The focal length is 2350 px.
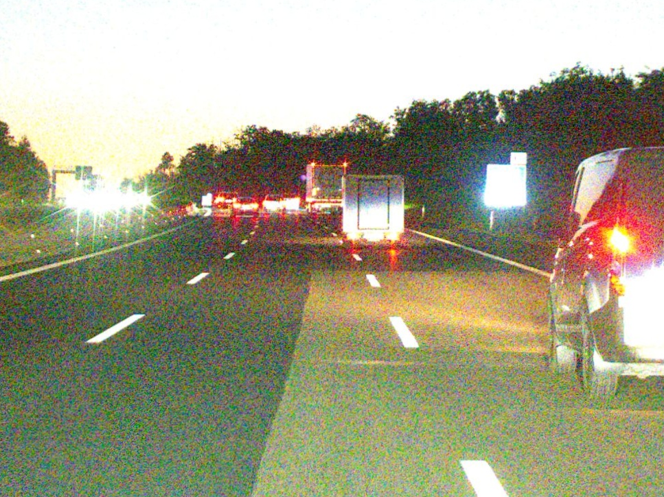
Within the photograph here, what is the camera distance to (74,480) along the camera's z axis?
13.0 m

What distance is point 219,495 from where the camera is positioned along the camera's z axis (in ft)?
40.8

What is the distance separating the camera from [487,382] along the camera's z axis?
67.2ft

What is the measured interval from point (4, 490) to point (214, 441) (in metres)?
2.84

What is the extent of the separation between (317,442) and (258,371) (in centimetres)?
628

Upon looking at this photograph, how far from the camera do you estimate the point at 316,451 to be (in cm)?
1468

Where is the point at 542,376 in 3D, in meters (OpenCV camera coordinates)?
(1.90, 1.15, 21.18)

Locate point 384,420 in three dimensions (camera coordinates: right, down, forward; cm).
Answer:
(38, 122, 1682)

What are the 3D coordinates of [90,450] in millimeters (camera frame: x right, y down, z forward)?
(-1495, 1247, 14575)

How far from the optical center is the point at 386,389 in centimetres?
1949

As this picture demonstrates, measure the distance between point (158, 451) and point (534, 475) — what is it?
2.39 meters

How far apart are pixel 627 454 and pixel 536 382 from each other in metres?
5.82

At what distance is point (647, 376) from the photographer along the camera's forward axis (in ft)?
54.4

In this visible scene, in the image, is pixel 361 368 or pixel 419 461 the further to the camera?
pixel 361 368

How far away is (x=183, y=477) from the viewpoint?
13222 millimetres

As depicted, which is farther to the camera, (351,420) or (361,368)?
(361,368)

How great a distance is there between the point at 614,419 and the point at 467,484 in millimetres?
4166

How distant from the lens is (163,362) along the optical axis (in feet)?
74.3

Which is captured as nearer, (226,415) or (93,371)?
(226,415)

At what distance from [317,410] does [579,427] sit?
215 centimetres

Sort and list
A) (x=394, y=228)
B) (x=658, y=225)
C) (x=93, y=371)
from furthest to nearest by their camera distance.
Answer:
(x=394, y=228), (x=93, y=371), (x=658, y=225)

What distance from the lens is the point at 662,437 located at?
15.6m

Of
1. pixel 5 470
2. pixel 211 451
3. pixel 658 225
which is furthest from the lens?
pixel 658 225
